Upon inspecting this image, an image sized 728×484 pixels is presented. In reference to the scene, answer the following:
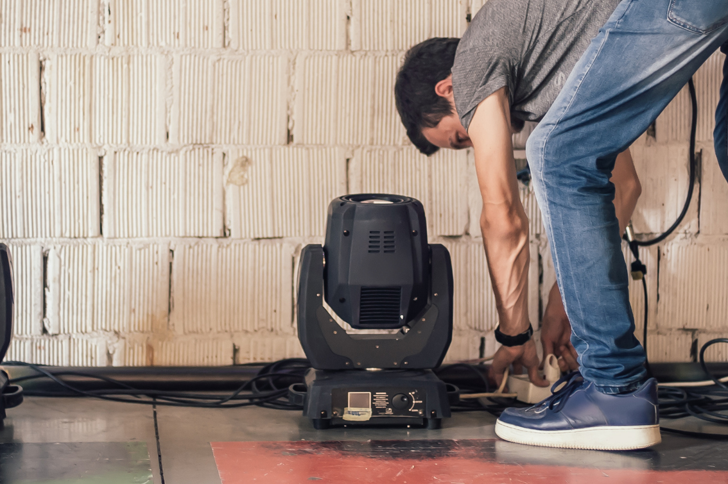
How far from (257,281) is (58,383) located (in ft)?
1.95

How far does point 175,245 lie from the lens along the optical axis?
2750mm

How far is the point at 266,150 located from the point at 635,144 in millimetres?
1052

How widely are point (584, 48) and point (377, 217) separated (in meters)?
0.60

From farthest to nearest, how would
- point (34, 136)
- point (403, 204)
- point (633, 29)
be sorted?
1. point (34, 136)
2. point (403, 204)
3. point (633, 29)

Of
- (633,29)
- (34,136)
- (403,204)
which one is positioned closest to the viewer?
(633,29)

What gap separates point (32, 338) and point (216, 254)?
552 mm

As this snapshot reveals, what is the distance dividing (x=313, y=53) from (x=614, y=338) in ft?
3.96

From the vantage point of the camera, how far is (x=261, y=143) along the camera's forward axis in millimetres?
2738

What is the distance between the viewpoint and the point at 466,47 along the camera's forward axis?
2212 millimetres

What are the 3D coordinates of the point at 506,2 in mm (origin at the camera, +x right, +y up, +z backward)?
(319, 536, -2170)

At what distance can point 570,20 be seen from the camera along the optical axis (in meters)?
2.14

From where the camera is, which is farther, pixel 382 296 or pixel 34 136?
pixel 34 136

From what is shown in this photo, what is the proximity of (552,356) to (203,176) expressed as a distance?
41.8 inches

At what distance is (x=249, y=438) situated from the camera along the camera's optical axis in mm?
2224

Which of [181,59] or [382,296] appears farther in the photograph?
[181,59]

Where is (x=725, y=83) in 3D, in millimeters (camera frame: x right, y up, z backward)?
(821, 360, -2210)

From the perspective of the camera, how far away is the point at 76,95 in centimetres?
269

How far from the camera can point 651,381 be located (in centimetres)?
208

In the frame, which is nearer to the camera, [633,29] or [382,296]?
[633,29]

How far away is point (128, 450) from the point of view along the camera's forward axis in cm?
210

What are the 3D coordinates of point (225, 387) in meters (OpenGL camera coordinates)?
(-0.38, -0.40, -2.76)

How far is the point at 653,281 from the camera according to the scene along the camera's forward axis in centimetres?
284
